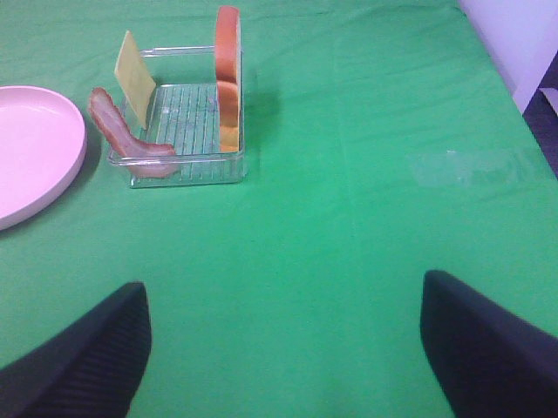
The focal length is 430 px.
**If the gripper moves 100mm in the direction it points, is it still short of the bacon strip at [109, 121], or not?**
yes

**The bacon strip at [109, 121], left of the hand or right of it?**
left

